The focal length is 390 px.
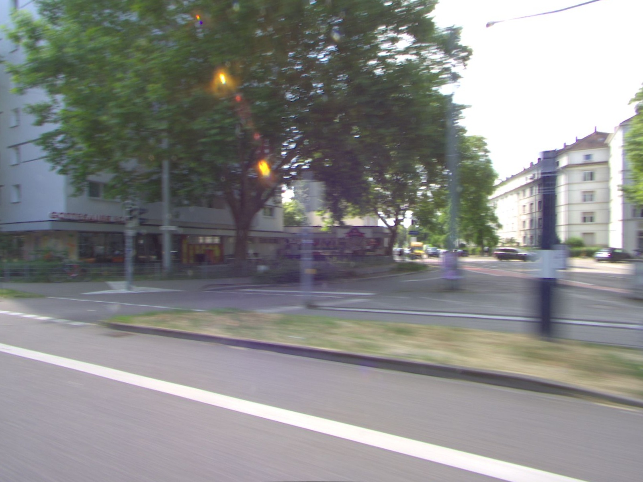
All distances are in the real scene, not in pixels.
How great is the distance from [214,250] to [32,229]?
15893 millimetres

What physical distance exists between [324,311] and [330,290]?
5807mm

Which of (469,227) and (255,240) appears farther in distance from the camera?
(469,227)

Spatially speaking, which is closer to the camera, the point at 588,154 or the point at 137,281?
the point at 137,281

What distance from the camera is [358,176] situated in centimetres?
2346

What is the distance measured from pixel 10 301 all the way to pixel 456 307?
1362 cm

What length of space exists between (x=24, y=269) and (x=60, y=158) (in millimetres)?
6400

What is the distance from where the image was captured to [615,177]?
54.9 metres

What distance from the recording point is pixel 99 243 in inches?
1297

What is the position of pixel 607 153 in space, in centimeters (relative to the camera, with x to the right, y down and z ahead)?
(4204, -1239, 5941)

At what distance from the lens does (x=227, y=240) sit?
4016cm

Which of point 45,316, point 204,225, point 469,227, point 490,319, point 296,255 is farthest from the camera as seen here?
point 469,227

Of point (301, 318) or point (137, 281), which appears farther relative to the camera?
point (137, 281)

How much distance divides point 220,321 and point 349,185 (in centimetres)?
1664

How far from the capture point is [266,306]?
10.9 metres

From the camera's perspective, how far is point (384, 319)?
855 centimetres

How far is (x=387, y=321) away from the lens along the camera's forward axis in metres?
8.25

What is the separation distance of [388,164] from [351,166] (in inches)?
120

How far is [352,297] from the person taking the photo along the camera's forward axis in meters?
13.0

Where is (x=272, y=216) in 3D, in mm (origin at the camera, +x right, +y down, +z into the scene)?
(-5977, -2812, 47837)

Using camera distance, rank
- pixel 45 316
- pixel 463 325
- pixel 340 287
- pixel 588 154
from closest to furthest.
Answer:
1. pixel 463 325
2. pixel 45 316
3. pixel 340 287
4. pixel 588 154

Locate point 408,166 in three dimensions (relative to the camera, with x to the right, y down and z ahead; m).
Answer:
(3.63, -3.00, 16.74)

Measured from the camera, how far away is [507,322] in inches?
311
